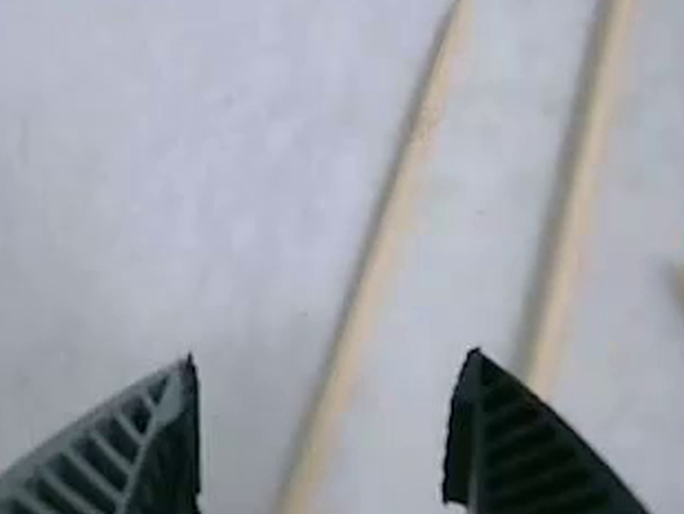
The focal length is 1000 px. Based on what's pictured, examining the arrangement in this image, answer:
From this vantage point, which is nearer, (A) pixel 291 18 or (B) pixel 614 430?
(B) pixel 614 430

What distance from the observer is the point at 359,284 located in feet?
0.665

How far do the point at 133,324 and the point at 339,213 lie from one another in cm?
4.9

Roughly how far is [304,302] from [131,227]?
4.4 centimetres

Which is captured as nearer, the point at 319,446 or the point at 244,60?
the point at 319,446

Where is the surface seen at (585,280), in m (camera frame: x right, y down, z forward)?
(0.046, 0.004, 0.194)

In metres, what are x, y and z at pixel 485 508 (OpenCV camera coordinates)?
(0.015, 0.026, 0.106)

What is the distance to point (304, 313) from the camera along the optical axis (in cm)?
20.2

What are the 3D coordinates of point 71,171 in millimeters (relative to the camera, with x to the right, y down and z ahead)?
(-63, -20, 227)

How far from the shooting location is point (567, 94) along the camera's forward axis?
211 mm

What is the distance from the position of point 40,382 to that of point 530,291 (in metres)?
0.101

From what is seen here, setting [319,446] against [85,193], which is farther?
[85,193]

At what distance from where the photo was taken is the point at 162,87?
0.763 feet

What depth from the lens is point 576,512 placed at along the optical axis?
103 millimetres

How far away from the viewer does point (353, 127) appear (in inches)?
8.58

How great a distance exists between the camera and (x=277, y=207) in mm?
213

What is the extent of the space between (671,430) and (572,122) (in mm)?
65

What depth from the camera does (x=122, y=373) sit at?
0.668 feet

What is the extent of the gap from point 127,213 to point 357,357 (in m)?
0.063

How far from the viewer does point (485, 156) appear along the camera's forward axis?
209 millimetres

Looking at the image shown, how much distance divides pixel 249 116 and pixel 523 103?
60 mm
